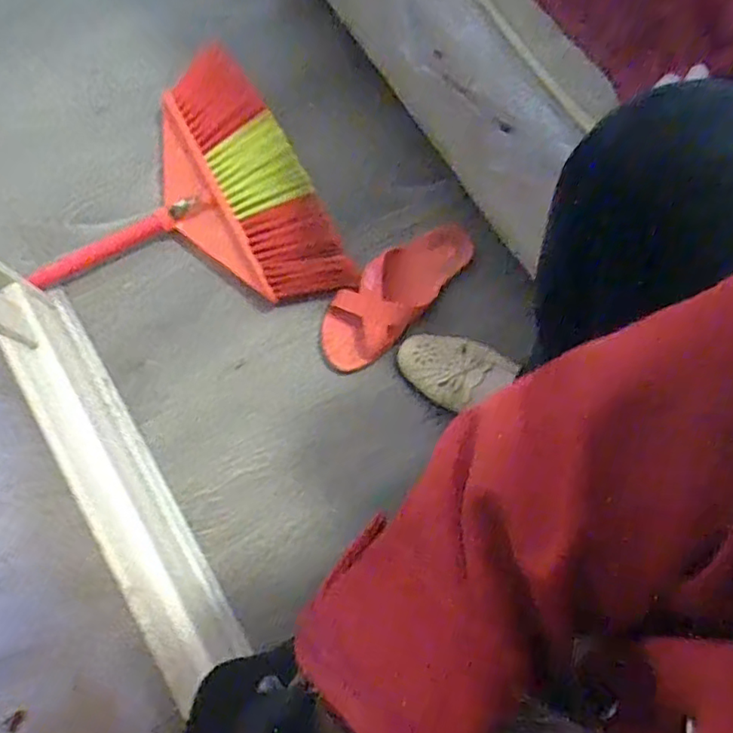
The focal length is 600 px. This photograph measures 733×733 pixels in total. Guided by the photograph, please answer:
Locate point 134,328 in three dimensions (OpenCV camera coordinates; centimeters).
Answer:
(-28.1, -4.6, 73.0)

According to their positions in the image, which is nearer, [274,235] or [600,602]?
[600,602]

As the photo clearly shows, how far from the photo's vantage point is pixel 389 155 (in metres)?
0.878

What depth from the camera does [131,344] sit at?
2.379ft

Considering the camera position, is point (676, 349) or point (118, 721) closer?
point (676, 349)

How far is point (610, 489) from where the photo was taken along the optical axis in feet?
0.746

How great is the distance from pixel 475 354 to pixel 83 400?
42.6cm

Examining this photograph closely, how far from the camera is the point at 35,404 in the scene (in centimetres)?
55.1

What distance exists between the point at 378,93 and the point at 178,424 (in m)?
0.500

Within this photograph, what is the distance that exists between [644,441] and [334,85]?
0.804 meters

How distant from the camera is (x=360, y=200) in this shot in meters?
1.019

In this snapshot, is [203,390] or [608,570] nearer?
[608,570]

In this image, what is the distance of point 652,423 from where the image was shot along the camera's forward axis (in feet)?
0.737

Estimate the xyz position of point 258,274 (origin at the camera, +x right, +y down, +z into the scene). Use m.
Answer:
(-0.126, -0.107, 0.704)

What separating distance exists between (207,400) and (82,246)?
273 millimetres

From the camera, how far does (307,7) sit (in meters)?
0.819

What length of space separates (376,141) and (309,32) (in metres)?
0.173

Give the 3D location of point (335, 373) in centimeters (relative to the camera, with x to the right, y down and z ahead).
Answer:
(-3.7, 0.8, 70.8)

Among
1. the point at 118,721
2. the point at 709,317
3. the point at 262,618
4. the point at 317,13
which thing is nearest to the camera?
the point at 709,317

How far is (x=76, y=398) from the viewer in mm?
622

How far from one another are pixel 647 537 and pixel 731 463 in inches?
1.57

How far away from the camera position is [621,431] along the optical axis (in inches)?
9.00

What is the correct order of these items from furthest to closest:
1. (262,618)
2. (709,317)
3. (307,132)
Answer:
1. (307,132)
2. (262,618)
3. (709,317)
